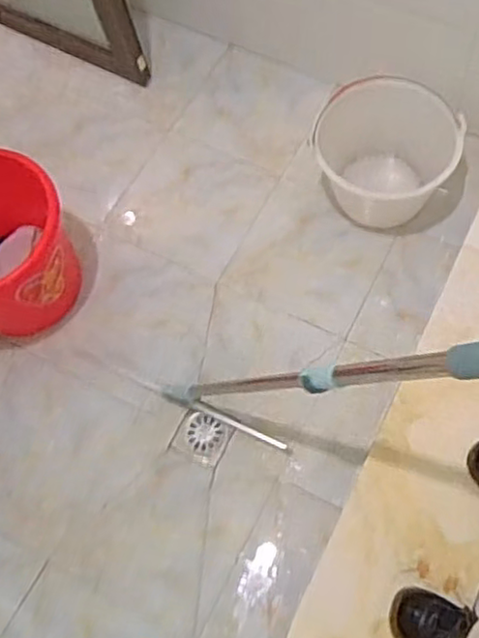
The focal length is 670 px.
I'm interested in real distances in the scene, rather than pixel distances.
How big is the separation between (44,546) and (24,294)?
441mm

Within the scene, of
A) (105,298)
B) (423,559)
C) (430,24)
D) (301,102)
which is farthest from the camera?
(301,102)

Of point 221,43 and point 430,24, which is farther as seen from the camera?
point 221,43

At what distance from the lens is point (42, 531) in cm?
126.1

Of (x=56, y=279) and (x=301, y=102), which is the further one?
(x=301, y=102)

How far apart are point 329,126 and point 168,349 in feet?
1.91

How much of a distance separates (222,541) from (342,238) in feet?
2.14

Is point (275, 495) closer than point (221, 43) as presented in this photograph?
Yes

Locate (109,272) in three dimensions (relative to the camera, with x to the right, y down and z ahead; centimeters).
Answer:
(-26.9, -10.5, 145.6)

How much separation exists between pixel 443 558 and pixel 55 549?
66.4 cm

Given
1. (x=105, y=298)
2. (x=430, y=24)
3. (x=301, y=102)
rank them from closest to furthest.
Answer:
(x=430, y=24), (x=105, y=298), (x=301, y=102)

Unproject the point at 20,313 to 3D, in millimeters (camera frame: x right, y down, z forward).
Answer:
(-430, -17, 1405)

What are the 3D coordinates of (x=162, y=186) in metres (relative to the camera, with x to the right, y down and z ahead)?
(-0.168, -0.301, 1.503)

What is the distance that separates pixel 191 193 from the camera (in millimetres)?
1495

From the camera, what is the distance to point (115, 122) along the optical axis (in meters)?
1.64

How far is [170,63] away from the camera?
65.86 inches

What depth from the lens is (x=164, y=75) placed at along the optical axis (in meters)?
1.67

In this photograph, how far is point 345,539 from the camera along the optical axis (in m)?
1.12

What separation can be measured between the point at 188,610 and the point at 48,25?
4.429 feet

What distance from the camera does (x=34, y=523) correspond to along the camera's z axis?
126.7 cm

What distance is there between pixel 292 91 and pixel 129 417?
0.88 meters

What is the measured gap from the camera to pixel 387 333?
1303mm

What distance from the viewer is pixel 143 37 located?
1697 mm
